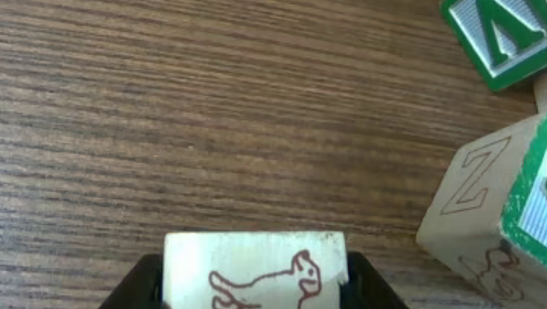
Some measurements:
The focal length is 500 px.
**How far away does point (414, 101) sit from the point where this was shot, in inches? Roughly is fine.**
It's 5 inches away.

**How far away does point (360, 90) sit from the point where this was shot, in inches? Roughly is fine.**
It's 5 inches away.

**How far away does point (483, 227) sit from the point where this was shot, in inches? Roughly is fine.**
It's 4 inches away.

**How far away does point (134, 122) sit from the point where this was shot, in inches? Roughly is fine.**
It's 4 inches away.

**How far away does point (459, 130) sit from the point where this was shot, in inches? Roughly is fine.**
It's 5 inches away.

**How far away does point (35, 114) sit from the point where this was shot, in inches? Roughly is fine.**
It's 4 inches away.

